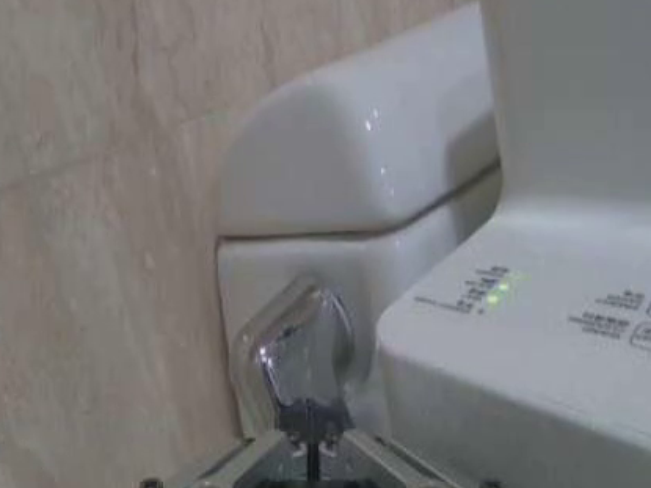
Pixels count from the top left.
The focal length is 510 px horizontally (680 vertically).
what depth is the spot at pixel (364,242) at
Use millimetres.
around 264 mm

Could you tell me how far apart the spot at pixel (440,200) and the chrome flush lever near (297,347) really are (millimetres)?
around 97 mm

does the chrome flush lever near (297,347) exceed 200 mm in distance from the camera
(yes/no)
yes

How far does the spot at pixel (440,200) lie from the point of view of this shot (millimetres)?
around 275 mm

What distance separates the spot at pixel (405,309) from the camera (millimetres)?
around 194 mm

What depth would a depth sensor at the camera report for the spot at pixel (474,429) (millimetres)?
around 159 mm

